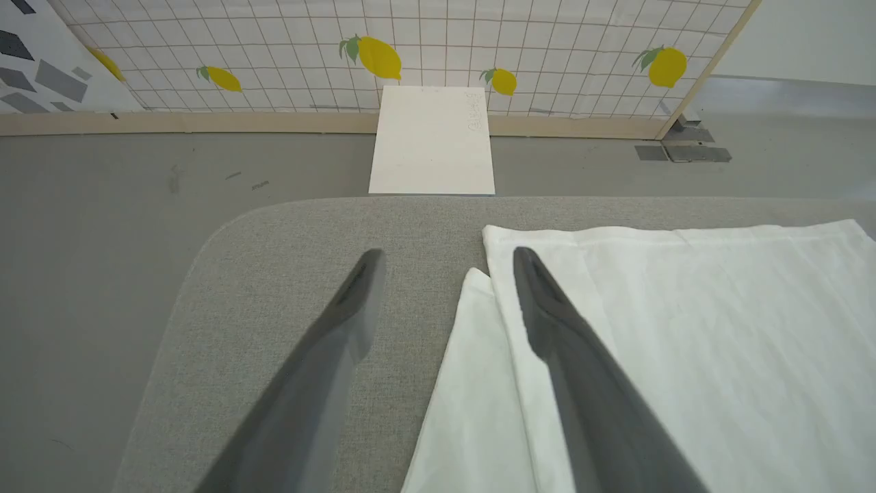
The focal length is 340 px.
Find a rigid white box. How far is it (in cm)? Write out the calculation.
Location: (432, 136)
Opposite edges: (375, 139), (489, 140)
Span in pixels = √((489 - 375)² + (140 - 139)²) = 114 px
True span ≈ 21.9 cm
Depth = focal length · true span / span in pixels = 340 · 21.9 / 114 = 65.3 cm
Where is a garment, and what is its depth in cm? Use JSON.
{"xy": [685, 328], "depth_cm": 24.1}
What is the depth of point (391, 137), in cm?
65.5
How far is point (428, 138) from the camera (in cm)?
65.5
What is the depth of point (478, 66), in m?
0.693
